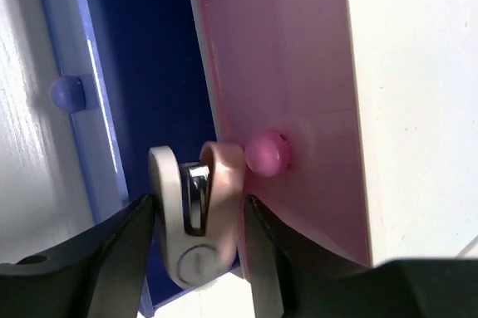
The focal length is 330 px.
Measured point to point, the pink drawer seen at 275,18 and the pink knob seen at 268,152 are 49mm apart.
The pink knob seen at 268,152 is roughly 18mm across.
